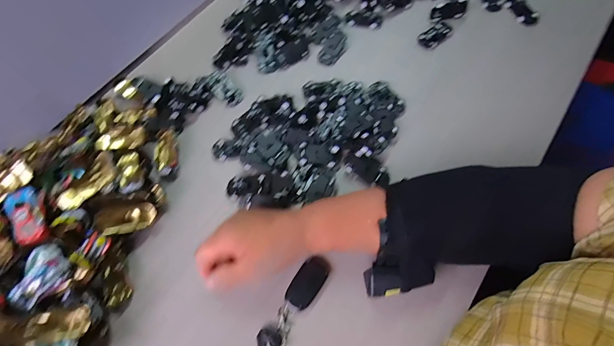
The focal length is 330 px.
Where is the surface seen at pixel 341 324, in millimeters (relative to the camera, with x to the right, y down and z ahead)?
(39, 171, 371)

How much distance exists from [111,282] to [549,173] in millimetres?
511

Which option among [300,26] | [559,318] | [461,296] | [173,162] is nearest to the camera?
[559,318]

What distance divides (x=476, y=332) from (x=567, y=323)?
0.120 metres

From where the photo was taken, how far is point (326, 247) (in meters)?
0.356

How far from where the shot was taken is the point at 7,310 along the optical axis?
33.8 cm

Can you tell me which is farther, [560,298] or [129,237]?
[129,237]

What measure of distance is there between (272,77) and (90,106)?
28.6cm

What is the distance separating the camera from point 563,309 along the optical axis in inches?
8.47

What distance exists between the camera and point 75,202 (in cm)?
38.9

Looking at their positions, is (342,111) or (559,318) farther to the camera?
(342,111)

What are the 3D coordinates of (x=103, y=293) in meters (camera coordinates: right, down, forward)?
(-0.243, 0.144, 0.394)

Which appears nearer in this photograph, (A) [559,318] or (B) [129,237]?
(A) [559,318]

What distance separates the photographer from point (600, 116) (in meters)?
0.904

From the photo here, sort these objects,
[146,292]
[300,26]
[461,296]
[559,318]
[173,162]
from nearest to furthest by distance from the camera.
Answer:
[559,318]
[461,296]
[146,292]
[173,162]
[300,26]

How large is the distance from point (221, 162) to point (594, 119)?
1.019 m

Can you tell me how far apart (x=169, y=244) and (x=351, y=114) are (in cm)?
30.3

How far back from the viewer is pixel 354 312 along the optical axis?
374 millimetres

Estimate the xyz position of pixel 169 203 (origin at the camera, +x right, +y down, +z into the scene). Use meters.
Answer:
(-0.187, 0.041, 0.450)

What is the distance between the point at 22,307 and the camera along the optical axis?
0.345 metres

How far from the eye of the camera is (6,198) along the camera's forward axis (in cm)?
36.8

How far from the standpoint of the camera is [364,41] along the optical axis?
0.578 meters

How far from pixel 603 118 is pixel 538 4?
0.445 meters
